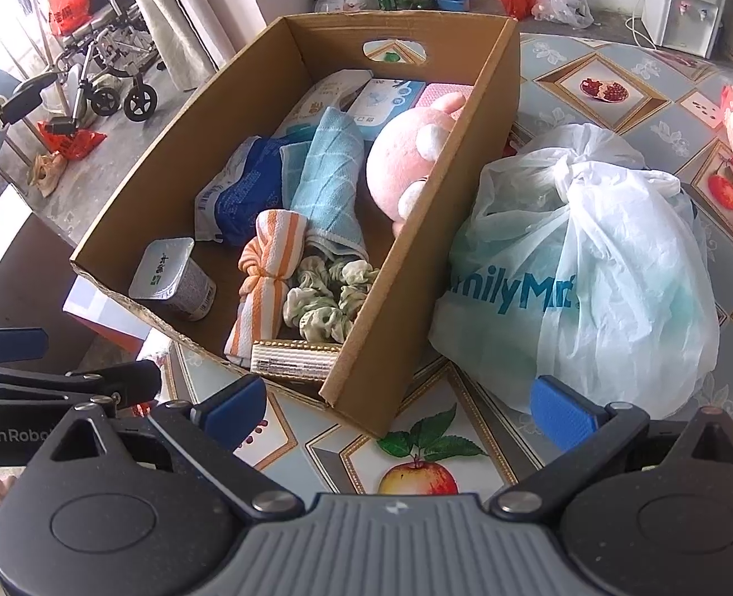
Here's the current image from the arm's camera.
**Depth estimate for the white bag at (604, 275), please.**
21.4 centimetres

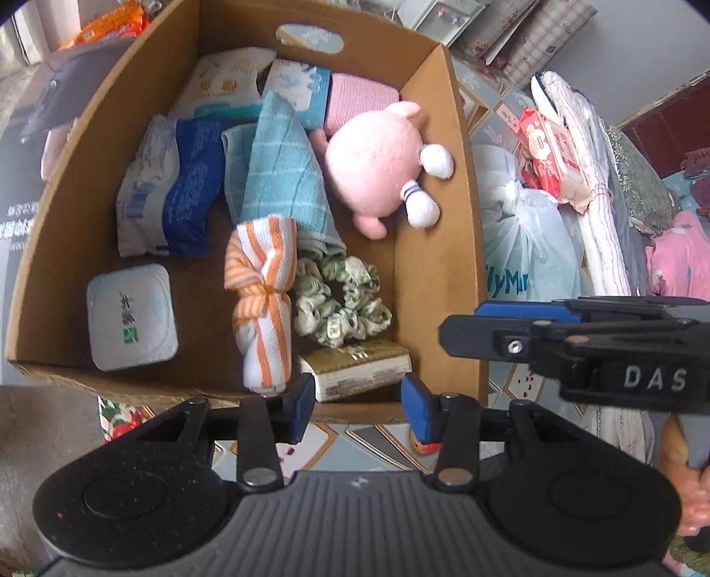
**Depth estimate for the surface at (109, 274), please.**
17.3 centimetres

